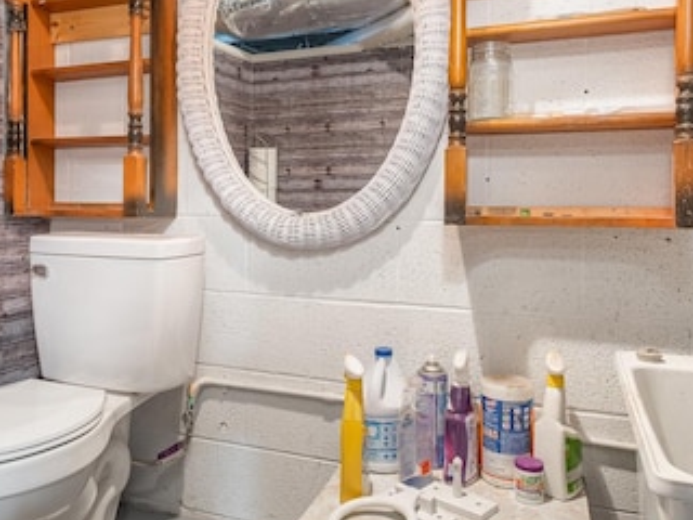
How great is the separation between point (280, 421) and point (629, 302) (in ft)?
2.96

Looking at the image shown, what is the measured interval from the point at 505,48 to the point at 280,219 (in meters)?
0.67

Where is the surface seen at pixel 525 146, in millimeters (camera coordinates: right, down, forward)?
(398, -261, 1449)

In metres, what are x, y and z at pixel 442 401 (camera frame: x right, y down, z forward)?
(0.20, 0.30, 1.41)

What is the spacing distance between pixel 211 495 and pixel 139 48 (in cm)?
125

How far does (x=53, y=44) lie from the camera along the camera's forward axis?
5.99 ft

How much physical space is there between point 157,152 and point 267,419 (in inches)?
30.9

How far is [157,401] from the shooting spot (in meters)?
1.82

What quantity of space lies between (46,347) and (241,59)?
932mm

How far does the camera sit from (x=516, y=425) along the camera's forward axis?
1.35 metres

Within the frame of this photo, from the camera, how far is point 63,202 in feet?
6.16

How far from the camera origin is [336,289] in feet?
5.33

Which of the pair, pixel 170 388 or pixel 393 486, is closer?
pixel 393 486

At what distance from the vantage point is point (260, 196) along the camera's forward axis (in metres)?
1.64

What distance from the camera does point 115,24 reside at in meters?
1.76

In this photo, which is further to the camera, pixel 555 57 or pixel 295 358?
pixel 295 358

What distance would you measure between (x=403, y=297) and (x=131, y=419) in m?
0.89

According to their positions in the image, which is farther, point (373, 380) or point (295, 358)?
point (295, 358)

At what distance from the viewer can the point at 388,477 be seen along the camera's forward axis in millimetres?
1369

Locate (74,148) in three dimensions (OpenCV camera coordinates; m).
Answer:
(-0.85, -0.35, 1.86)

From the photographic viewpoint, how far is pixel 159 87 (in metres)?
1.66
